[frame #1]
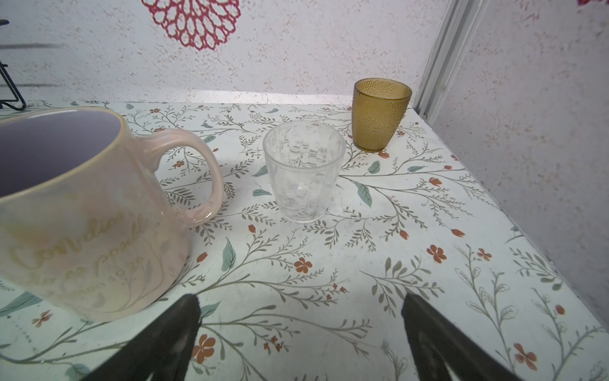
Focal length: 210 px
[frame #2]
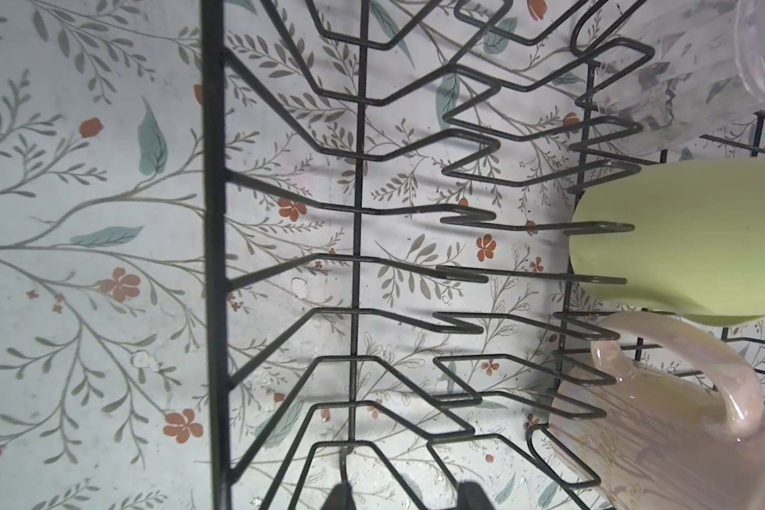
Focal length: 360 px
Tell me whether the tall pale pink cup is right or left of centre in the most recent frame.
right
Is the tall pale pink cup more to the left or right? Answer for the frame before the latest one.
left
